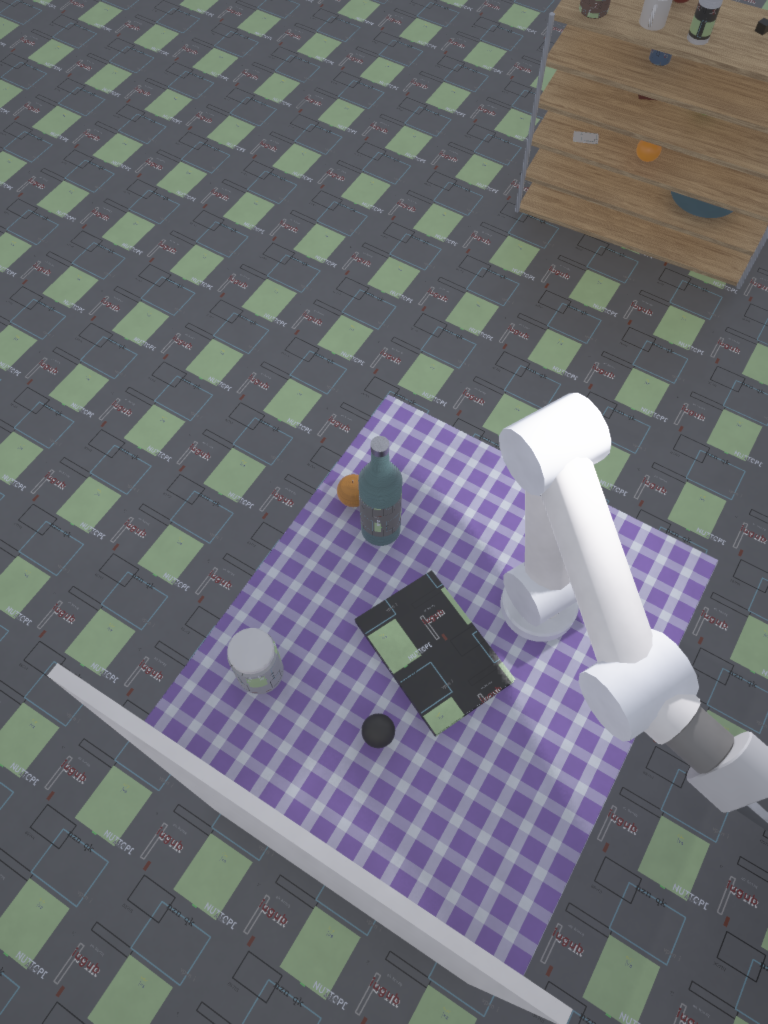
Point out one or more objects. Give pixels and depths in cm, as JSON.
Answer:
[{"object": "ball", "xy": [378, 730], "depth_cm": 135.6}, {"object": "bottle", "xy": [380, 496], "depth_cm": 140.4}]

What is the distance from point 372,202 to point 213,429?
1.149 metres

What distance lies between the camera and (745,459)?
2.635m

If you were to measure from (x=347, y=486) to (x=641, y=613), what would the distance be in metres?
0.650

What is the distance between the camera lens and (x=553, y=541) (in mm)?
1263

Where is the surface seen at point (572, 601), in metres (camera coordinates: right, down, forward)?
(0.316, 0.150, 1.393)

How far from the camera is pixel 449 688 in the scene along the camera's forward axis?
4.687ft

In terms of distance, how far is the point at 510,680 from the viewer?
1435 mm

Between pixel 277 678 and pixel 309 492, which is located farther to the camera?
pixel 309 492

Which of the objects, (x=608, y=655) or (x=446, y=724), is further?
(x=446, y=724)

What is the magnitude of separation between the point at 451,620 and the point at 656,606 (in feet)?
1.241

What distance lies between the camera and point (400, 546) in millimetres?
1572

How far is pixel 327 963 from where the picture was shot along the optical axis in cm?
198.6

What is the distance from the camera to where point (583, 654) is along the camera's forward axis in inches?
58.01

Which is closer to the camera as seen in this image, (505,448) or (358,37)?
(505,448)

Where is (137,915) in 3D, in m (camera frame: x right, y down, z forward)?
(-0.604, 0.988, 2.034)

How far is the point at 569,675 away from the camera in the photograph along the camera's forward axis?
57.31 inches

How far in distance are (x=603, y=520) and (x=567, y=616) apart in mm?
403
